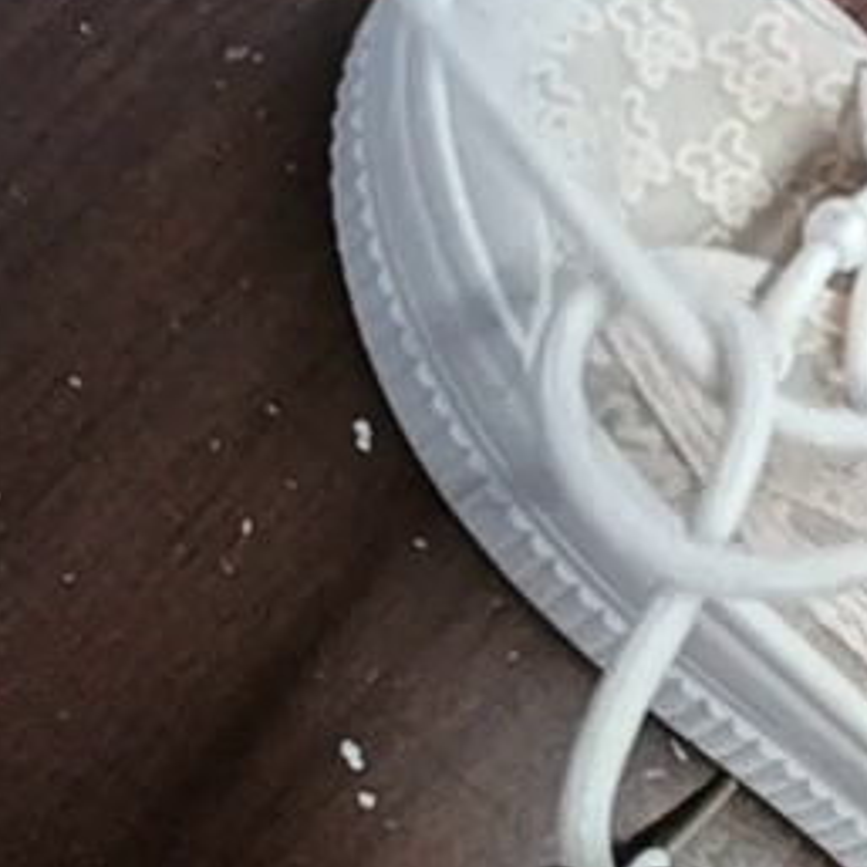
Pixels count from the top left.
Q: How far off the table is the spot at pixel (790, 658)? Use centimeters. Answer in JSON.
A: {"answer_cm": 4.2}
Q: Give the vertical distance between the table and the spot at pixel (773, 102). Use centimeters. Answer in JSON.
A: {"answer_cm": 4.0}
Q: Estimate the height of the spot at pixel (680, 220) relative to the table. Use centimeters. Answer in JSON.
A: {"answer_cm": 3.3}
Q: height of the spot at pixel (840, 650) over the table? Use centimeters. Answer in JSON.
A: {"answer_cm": 4.7}
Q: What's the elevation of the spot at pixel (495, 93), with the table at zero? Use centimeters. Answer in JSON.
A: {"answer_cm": 4.9}
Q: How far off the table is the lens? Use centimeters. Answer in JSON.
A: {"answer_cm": 17.6}
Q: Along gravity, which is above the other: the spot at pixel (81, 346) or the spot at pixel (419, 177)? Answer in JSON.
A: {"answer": "spot at pixel (419, 177)"}
